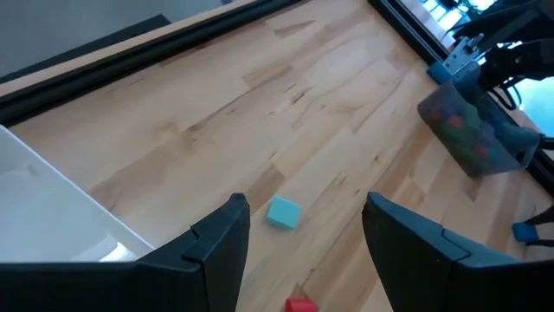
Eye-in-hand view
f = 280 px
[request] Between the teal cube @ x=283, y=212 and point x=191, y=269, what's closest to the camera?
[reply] Point x=191, y=269 is the nearer one.
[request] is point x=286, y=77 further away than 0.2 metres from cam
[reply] yes
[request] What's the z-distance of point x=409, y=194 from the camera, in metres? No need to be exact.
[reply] I'd say 0.45 metres.
